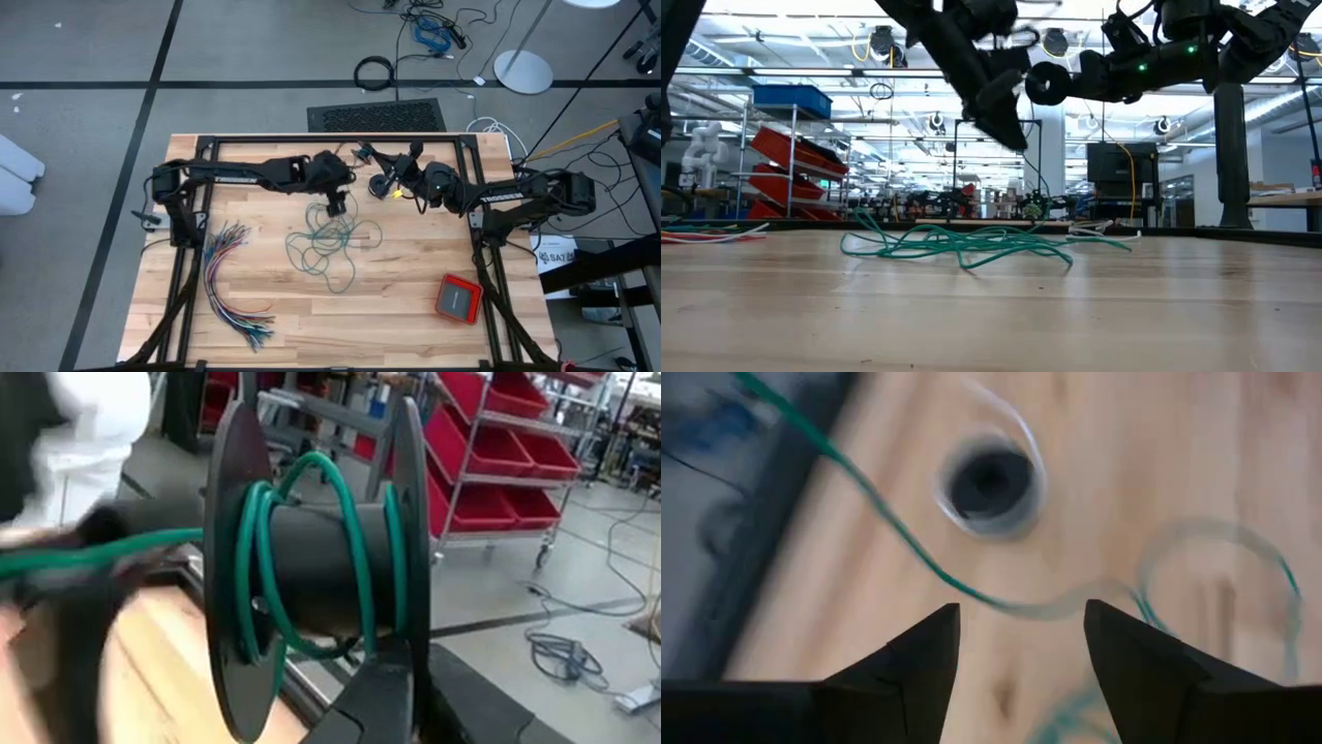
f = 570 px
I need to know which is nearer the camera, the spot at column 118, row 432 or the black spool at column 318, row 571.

The black spool at column 318, row 571

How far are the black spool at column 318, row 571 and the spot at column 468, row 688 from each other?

About 0.05 m

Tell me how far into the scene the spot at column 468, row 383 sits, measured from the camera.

About 2.88 m

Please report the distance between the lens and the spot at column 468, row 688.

About 0.08 m

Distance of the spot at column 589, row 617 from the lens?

About 3.07 m

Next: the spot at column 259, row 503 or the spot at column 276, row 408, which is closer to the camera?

The spot at column 259, row 503

